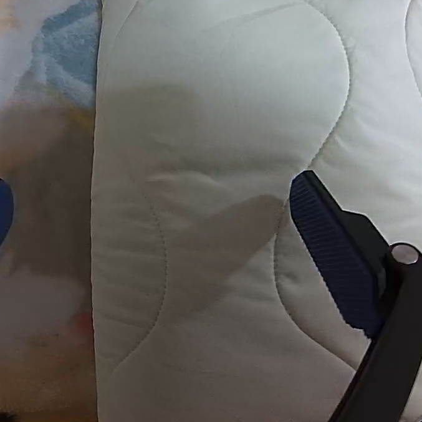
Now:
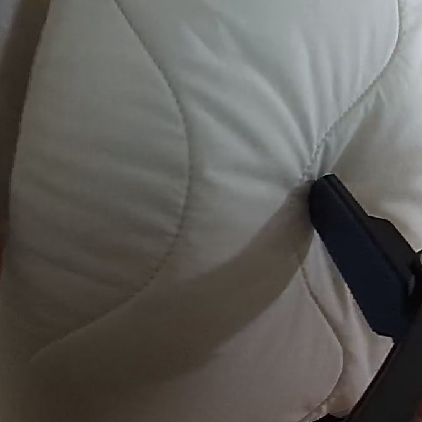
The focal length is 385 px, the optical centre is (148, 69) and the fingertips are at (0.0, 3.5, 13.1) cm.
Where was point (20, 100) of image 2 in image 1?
[89, 221]
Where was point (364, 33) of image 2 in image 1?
[304, 101]
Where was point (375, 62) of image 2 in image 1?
[326, 119]
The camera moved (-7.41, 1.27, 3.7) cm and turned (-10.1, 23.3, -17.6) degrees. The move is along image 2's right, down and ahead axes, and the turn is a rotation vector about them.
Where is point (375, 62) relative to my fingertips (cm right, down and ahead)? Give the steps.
Match in image 1: (326, 119)
Lens distortion: too large to triangulate
Depth ≈ 11.2 cm
Right of the camera ≈ 7.6 cm
Down from the camera ≈ -0.2 cm
Offset = (right, down, depth) - fingertips = (7.6, -0.2, 11.2) - (0.0, 3.5, 13.1) = (7.6, -3.7, -1.9) cm
Is that point where the fingertips would close? no
